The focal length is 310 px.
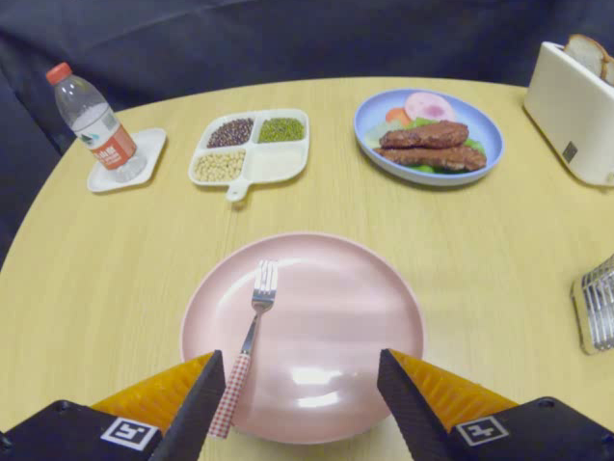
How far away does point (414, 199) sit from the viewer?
13.29 inches

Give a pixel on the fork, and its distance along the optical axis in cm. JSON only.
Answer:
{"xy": [252, 334], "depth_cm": 25.4}

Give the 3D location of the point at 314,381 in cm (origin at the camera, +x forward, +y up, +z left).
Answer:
(22.9, -14.3, -0.7)

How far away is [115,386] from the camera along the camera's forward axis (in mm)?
232

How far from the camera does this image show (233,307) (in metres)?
0.273

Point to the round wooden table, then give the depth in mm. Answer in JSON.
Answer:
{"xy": [100, 294], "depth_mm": 300}

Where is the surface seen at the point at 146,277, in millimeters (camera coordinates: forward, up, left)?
(311, -61, 178)

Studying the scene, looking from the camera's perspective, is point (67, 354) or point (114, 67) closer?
point (67, 354)

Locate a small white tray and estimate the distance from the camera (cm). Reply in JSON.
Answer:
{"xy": [137, 165], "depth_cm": 40.3}

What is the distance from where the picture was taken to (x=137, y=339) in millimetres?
265

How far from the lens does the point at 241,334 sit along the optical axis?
0.258 meters

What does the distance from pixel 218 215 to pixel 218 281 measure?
0.362 ft

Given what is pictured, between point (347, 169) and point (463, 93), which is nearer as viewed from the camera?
point (347, 169)

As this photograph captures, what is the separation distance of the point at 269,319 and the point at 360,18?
0.637 m

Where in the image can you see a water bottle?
(92, 122)

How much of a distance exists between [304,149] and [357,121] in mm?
85

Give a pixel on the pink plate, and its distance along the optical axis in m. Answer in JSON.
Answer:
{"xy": [341, 323], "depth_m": 0.257}

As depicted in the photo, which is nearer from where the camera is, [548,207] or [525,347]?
[525,347]

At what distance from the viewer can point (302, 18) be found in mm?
482

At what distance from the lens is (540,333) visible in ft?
0.725

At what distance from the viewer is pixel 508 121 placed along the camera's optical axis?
0.402m

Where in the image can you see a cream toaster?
(589, 118)

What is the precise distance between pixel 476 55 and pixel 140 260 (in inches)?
31.63
